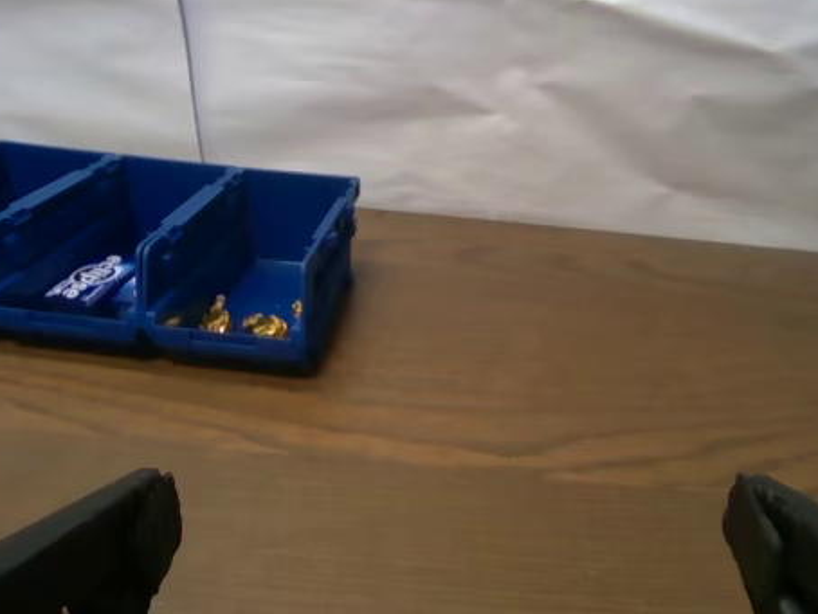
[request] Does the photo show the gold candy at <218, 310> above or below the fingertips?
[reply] The gold candy at <218, 310> appears above the fingertips in the photo.
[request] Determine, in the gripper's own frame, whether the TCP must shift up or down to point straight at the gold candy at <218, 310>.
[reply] In the gripper's own frame, the vertical direction toward the gold candy at <218, 310> is down.
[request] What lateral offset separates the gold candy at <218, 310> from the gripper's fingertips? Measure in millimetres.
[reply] 175 millimetres to the left, approximately.
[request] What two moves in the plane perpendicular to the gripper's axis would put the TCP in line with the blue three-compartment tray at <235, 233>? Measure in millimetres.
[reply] Move the gripper 175 millimetres to the left and 95 millimetres down.
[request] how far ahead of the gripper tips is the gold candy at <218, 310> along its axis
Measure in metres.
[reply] Around 0.28 metres to go.
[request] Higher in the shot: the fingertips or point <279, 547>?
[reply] In the shot, the fingertips appear higher than point <279, 547>.
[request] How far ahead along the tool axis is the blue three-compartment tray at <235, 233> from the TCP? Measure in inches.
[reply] 13 inches forward.
